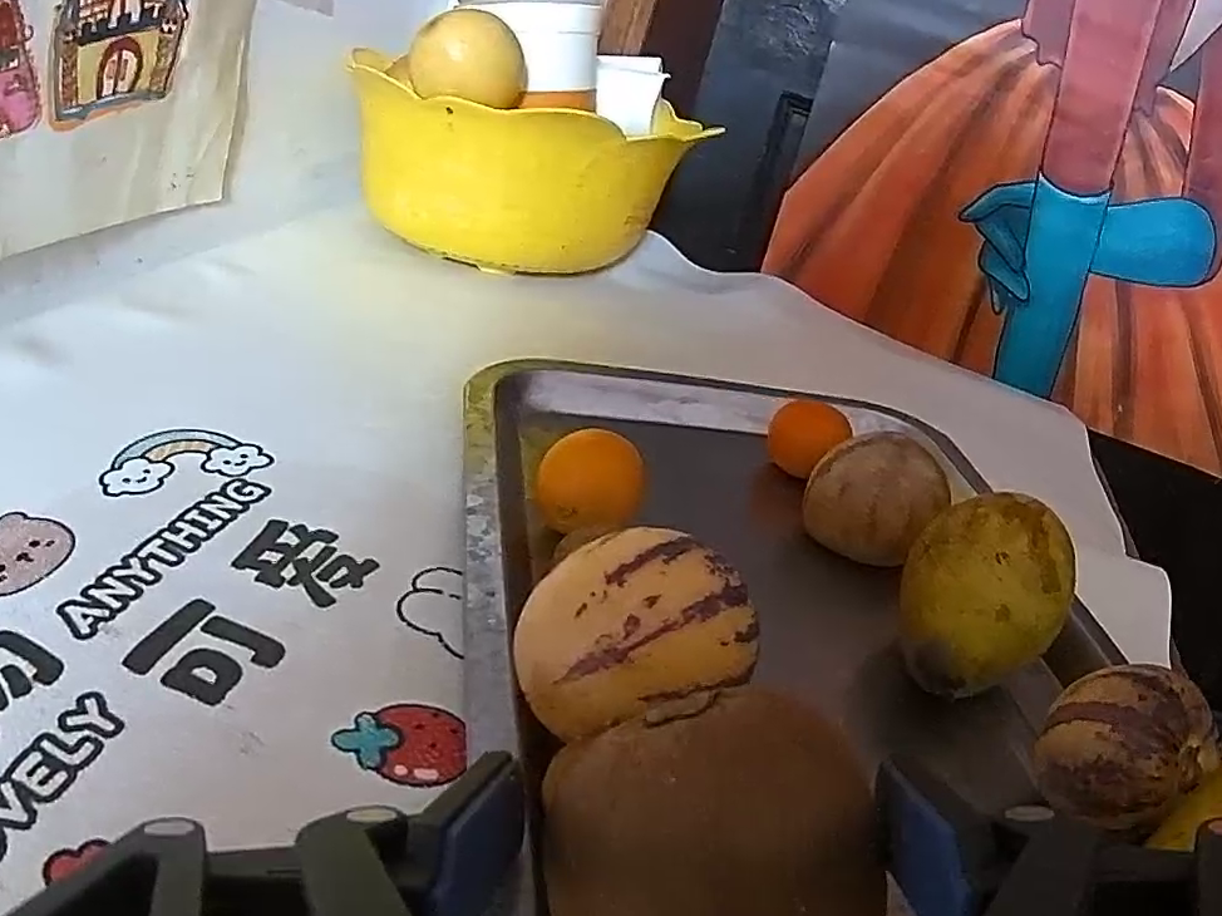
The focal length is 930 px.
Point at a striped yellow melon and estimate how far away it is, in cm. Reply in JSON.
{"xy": [641, 619], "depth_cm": 18.5}
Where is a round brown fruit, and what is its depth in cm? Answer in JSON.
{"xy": [711, 846], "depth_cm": 11.9}
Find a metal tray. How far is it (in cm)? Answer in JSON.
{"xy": [823, 607], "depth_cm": 29.1}
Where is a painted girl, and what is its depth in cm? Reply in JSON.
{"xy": [1025, 211], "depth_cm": 78.4}
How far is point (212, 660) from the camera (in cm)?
19.8
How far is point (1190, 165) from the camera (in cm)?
73.6
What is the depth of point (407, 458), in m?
0.303
